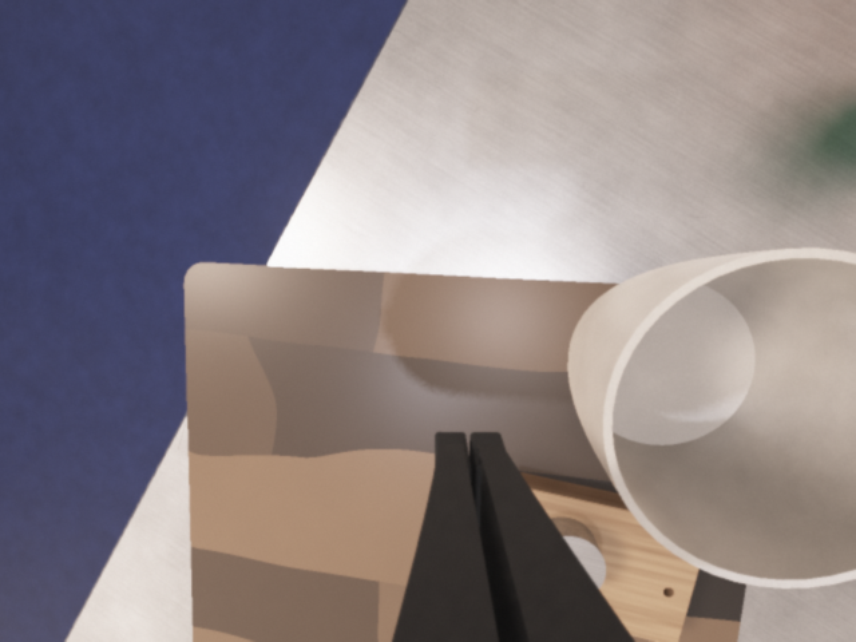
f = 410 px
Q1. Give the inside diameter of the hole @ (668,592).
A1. Around 4 mm.

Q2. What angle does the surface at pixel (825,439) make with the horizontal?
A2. Around 86°.

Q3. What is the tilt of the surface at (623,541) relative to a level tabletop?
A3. Around 0°.

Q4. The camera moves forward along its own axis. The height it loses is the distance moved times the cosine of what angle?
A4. Around 10°.

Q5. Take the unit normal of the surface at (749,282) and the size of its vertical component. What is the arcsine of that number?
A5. Around 6°.

